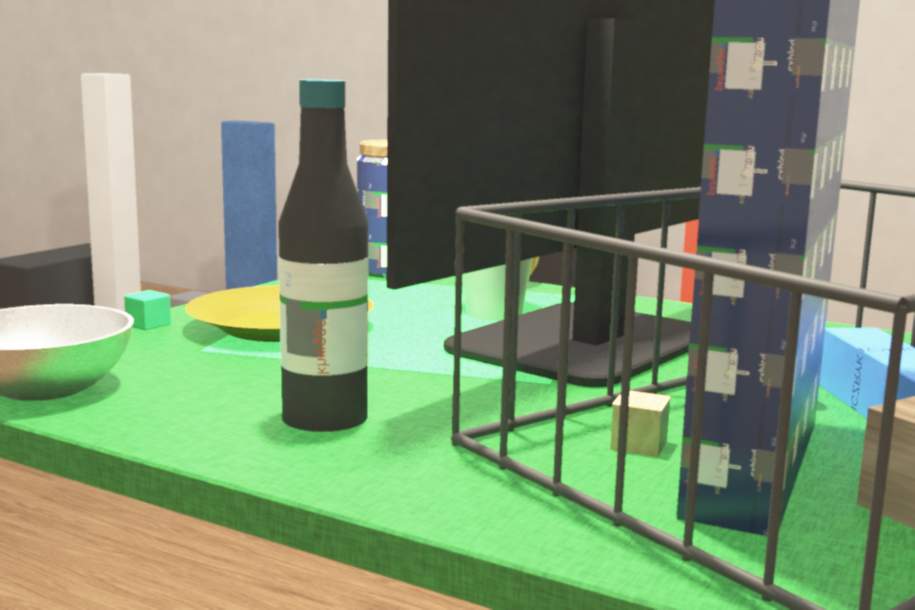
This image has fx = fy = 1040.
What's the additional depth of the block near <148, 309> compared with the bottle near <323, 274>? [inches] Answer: 10.6 inches
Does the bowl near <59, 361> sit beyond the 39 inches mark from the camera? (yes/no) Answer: no
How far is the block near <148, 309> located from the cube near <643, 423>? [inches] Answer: 19.4 inches
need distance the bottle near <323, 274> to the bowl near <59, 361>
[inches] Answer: 7.9 inches
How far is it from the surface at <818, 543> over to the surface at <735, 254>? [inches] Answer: 6.4 inches
